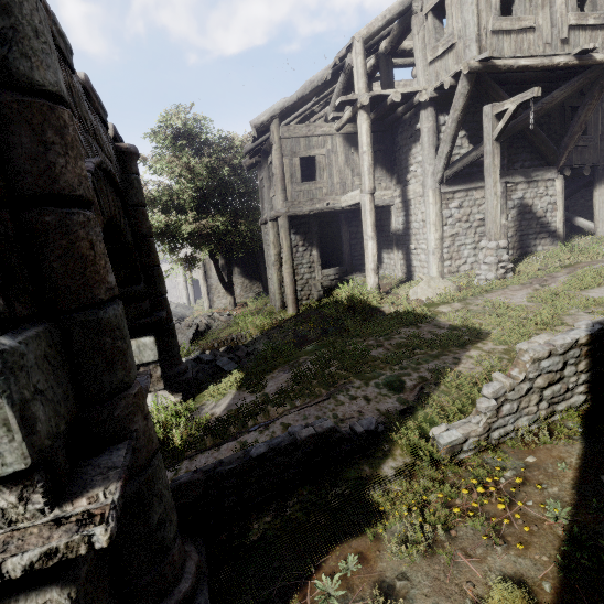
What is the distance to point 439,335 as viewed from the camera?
22.3 feet

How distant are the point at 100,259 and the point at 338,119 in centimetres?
1250

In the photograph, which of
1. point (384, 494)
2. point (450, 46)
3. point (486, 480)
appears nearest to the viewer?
point (486, 480)

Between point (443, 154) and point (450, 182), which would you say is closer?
point (443, 154)

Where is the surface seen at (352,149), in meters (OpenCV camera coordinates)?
(1.93, -5.88, 13.70)

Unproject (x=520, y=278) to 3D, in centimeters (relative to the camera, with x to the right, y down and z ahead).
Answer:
(566, -61, 909)

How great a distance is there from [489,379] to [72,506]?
15.9ft

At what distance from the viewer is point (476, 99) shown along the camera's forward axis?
11.8 meters

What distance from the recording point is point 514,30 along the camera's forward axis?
946 cm

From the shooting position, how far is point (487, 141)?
9.59m

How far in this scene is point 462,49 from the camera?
9.68 metres

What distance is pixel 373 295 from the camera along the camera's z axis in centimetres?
1177

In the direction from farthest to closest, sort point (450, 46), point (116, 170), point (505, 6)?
point (505, 6) > point (450, 46) > point (116, 170)

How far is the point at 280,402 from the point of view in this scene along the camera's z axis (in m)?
5.88

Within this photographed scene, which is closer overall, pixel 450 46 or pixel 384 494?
pixel 384 494

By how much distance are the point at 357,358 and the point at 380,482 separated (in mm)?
2590

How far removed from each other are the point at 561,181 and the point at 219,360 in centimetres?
1336

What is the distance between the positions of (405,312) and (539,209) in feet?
26.6

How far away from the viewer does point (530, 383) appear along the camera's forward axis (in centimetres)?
384

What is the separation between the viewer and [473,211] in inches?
481

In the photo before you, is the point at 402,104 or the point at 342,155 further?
the point at 342,155

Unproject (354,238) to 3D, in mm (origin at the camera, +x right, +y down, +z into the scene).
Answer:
(2450, -2959, 16554)

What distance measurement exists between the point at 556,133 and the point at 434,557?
1464cm
